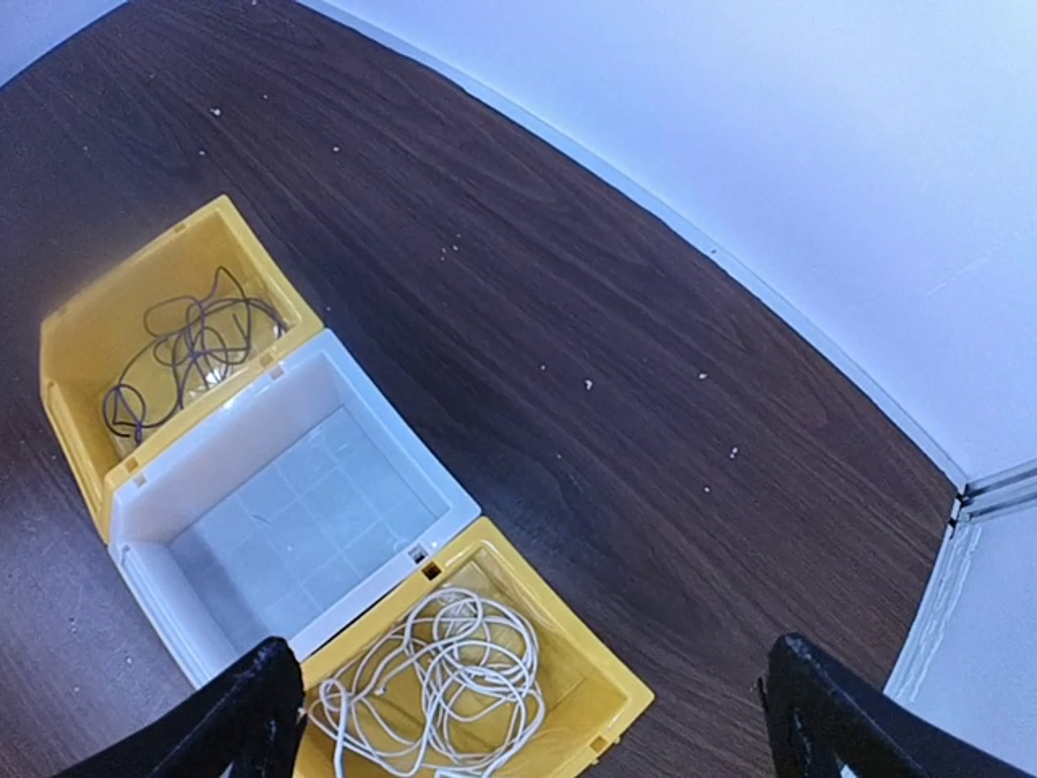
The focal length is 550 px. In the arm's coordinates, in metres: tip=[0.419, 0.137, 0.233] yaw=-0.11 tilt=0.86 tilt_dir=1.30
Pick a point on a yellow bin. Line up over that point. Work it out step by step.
Yellow bin: at (94, 333)
Going straight down, the gripper lands at: (466, 643)
Offset right in the image ≈ -0.240 m
Offset up in the image ≈ 0.154 m
Image right, in the arm's axes = (cos(yaw), sin(yaw)) = (cos(-0.11), sin(-0.11)) = (0.994, -0.110)
Image up, in the arm's axes = (-sin(yaw), cos(yaw)) = (0.110, 0.994)
Move = offset right × image right + offset up × image up = -0.240 × (0.994, -0.110) + 0.154 × (0.110, 0.994) = (-0.222, 0.179) m
Target = tip + move = (0.419, 0.137) + (-0.222, 0.179) = (0.197, 0.316) m
Distance to move = √((-0.222)² + 0.179²) = 0.285 m
Lined up to begin with (within 0.02 m)? 0.285 ≥ 0.02, so no
